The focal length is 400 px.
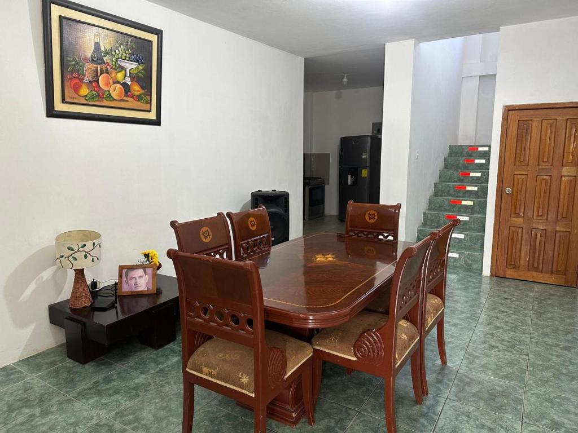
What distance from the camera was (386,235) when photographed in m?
3.08

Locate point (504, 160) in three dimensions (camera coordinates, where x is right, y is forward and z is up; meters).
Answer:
(2.30, 4.29, 0.60)

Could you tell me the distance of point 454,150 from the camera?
6492mm

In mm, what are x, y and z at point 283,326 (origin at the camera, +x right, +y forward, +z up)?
(-28, 2066, -564)

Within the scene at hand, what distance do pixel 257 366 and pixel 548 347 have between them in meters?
2.38

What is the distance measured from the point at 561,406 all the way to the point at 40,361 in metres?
3.13

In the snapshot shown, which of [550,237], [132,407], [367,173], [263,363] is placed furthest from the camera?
[367,173]

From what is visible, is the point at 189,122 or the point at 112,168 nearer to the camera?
the point at 112,168

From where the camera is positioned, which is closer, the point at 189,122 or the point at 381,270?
the point at 381,270

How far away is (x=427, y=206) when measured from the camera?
5.70m

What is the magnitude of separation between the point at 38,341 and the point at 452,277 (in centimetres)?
391

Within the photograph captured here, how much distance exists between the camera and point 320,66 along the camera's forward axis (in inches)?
237

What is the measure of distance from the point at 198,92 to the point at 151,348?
2.37m

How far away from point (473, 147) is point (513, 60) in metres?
2.33

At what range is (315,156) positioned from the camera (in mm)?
8562

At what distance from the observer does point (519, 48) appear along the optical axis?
4.09 m

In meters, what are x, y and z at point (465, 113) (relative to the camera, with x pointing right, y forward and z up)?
(3.20, 7.27, 1.87)

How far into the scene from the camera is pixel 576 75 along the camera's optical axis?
3883 millimetres

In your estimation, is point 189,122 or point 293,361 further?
point 189,122

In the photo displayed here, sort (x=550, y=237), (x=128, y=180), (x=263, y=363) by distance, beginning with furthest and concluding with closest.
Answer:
1. (x=550, y=237)
2. (x=128, y=180)
3. (x=263, y=363)

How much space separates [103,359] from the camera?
104 inches

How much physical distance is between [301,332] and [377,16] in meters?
3.06

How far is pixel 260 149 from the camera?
4766 millimetres
